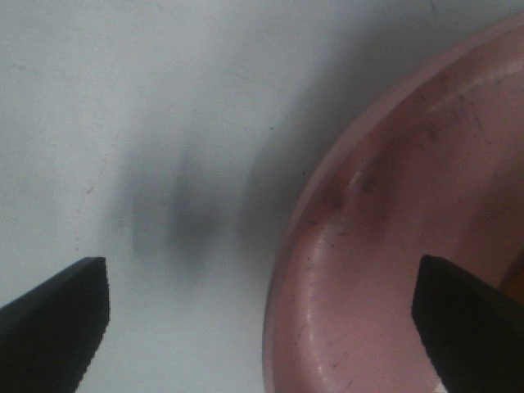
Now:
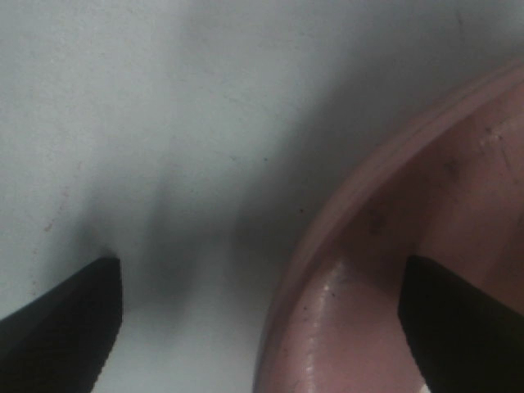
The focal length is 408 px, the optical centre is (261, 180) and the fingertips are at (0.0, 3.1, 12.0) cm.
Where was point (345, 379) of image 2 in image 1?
[345, 325]
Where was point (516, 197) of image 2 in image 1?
[490, 156]
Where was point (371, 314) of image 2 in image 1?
[364, 262]
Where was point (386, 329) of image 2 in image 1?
[379, 278]
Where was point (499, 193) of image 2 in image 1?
[475, 153]
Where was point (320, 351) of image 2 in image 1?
[321, 298]
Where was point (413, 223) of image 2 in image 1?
[398, 179]
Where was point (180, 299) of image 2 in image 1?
[199, 253]
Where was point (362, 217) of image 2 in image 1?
[354, 175]
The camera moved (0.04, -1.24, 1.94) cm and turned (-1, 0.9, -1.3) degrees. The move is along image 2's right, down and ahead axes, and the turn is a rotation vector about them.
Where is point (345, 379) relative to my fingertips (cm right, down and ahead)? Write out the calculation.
Same point in image 1: (345, 325)
Lens distortion: small
Without the rotation = (345, 325) rotated by (1, -0.9, 1.3) degrees = (335, 318)
Shift in y = 318 - 379 = -61 px
Pixels from centre = 318 - 180 = 138 px
Depth = (focal length * move down - pixels from centre * move ahead) / shift = (408 * (-1.24) - 138 * 1.94) / (-61) = (-505.92 - 267.72) / (-61) = -773.64 / (-61) = 12.7 cm
Right of the camera = (x - centre x) * depth / focal length = (345 - 261) * 12.7 / 408 = 2.6 cm
Down from the camera = (y - centre y) * depth / focal length = (379 - 180) * 12.7 / 408 = 6.2 cm
From the fingertips = (right, down, depth) - fingertips = (2.6, 6.2, 12.7) - (0.0, 3.1, 12.0) = (2.6, 3.1, 0.7) cm
Between the fingers? no
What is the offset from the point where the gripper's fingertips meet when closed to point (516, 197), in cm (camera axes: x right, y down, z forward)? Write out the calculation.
Same point in image 1: (490, 156)
Lens distortion: small
Without the rotation = (490, 156) rotated by (1, -0.9, 1.3) degrees = (482, 154)
Shift in y = 154 - 197 = -43 px
Pixels from centre = 154 - 180 = -26 px
Depth = (focal length * move down - pixels from centre * move ahead) / shift = (408 * (-1.24) - (-26) * 1.94) / (-43) = (-505.92 - (-50.44)) / (-43) = -455.48 / (-43) = 10.6 cm
Right of the camera = (x - centre x) * depth / focal length = (516 - 261) * 10.6 / 408 = 6.6 cm
Down from the camera = (y - centre y) * depth / focal length = (197 - 180) * 10.6 / 408 = 0.4 cm
From the fingertips = (right, down, depth) - fingertips = (6.6, 0.4, 10.6) - (0.0, 3.1, 12.0) = (6.6, -2.7, -1.4) cm
Between the fingers? no
